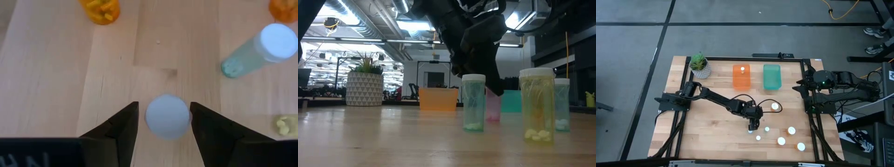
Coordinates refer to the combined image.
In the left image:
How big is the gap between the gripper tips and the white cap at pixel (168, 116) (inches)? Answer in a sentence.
The Euclidean distance from the gripper fingertips to the white cap at pixel (168, 116) is 0.5 in.
